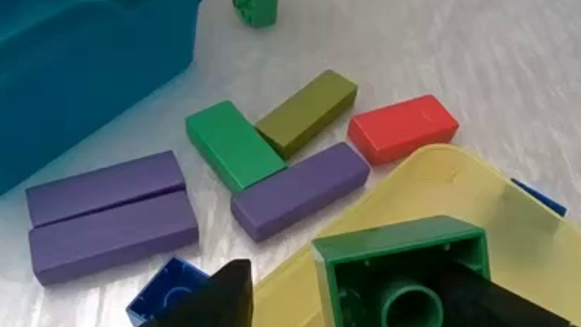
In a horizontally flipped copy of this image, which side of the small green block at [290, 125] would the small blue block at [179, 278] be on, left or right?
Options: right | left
right
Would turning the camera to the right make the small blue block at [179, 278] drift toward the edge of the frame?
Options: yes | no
yes
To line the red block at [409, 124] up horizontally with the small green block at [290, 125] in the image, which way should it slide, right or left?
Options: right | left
left
